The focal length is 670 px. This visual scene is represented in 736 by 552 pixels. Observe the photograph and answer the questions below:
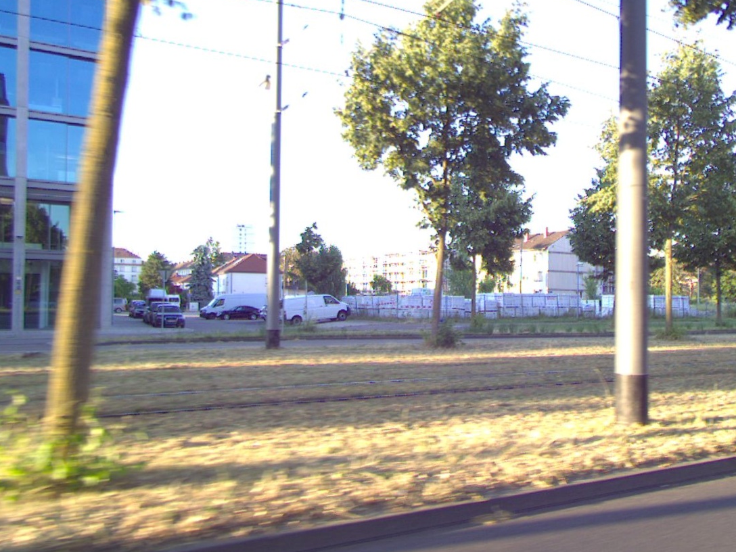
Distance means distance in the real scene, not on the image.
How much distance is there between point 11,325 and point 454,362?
2893 centimetres

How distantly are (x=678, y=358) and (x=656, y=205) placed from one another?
10135 millimetres

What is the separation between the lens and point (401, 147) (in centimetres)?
1863

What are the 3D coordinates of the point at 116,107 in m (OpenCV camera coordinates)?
(-1.69, -1.09, 4.64)

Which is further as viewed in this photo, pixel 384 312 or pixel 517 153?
pixel 384 312

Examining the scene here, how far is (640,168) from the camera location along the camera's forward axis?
21.8 feet

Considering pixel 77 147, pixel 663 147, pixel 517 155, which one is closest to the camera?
pixel 77 147

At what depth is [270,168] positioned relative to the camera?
16654mm

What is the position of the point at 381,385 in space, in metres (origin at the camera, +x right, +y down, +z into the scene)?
(0.23, 1.58, 10.04)

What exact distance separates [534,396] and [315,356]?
22.7 feet

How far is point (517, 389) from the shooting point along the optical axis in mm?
9772

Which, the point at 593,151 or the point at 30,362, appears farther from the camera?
the point at 593,151

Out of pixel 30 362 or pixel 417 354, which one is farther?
pixel 417 354

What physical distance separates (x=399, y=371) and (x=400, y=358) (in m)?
2.59

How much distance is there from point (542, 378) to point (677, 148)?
16241 millimetres

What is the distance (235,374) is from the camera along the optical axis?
36.9ft

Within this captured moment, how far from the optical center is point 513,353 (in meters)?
16.3

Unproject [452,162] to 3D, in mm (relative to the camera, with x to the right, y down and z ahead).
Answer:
(2448, -3095, 18899)

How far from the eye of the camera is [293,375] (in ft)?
36.9

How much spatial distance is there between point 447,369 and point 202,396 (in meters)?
4.93

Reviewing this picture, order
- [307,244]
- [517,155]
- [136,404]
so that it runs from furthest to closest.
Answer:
[307,244] > [517,155] > [136,404]

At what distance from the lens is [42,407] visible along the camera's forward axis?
7.97m

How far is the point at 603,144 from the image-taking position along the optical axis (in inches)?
983
